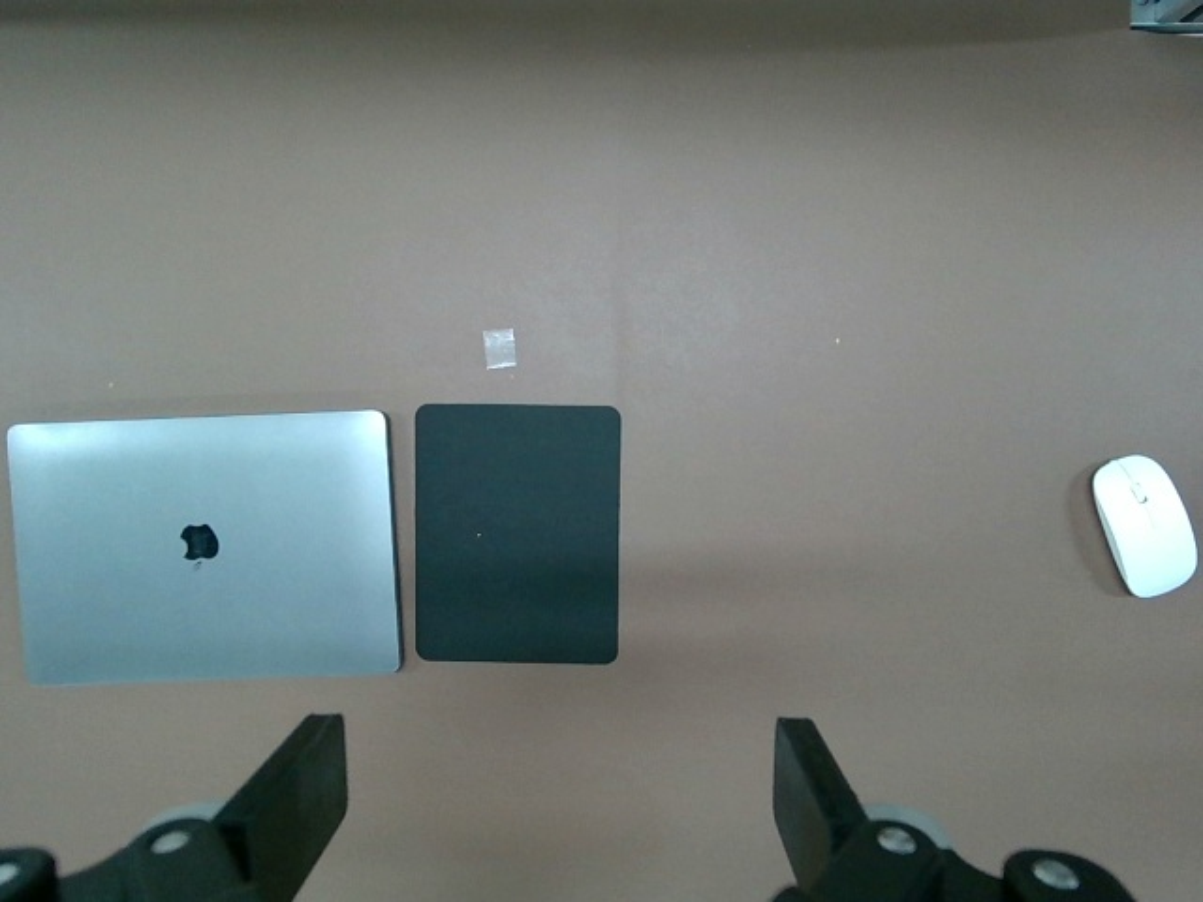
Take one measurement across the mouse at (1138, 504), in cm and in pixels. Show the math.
Real size ≈ 11.2 cm
Endpoints: (1123, 457), (1168, 592)
Apparent size = √((1168 - 1123)² + (592 - 457)²) = 142 px
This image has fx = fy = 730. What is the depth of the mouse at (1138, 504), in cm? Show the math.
Distance = focal length × real size / apparent size = 730 × 11.2 / 142 = 57.6 cm
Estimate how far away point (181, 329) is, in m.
0.57
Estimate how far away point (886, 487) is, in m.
0.58
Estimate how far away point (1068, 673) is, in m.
0.58
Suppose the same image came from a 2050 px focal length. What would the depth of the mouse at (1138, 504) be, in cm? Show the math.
Distance = focal length × real size / apparent size = 2050 × 11.2 / 142 = 161.7 cm
